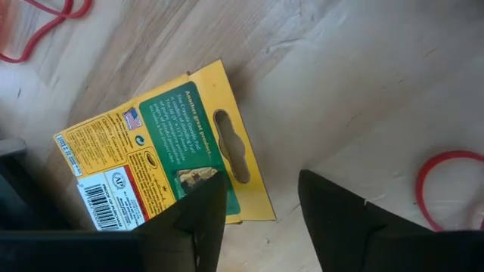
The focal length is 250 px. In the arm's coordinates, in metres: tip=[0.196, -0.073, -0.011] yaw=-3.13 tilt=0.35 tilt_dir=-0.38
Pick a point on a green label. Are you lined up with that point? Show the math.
Green label: pixel (174, 114)
Spot straight below the gripper: (266, 180)
Offset right in the picture: about -0.038 m
Offset up in the picture: about 0.029 m
Picture right, in the arm's axes = (cos(yaw), sin(yaw)) = (cos(-3.13), sin(-3.13)) = (-1.000, -0.012)
Picture up, in the arm's axes = (-sin(yaw), cos(yaw)) = (0.012, -1.000)
Move = offset right * picture right + offset up * picture up = -0.038 * (-1.000, -0.012) + 0.029 * (0.012, -1.000) = (0.038, -0.029) m
Target = tip + move = (0.196, -0.073) + (0.038, -0.029) = (0.234, -0.102) m
Length of the move = sqrt(0.038^2 + (-0.029)^2) = 0.048 m
Lined up (within 0.02 m)? 0.048 >= 0.02, so no
